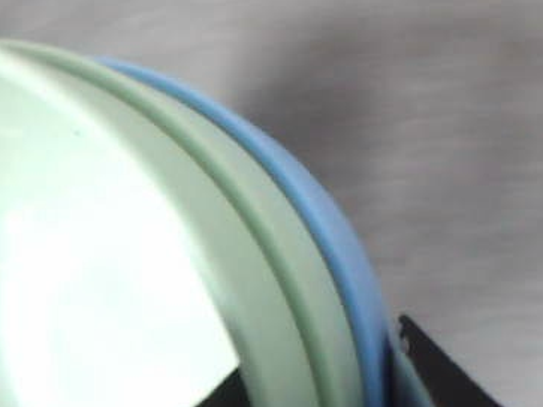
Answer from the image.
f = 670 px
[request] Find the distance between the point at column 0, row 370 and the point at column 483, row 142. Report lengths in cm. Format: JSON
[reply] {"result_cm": 15.5}
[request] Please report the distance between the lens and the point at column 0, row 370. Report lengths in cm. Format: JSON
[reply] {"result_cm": 17.6}
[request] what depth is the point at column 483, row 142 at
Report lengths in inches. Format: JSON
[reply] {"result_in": 8.6}
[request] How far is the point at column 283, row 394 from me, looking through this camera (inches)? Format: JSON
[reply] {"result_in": 3.5}
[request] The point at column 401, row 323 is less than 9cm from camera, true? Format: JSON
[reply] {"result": false}
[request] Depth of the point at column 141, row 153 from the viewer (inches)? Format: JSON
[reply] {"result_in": 3.7}
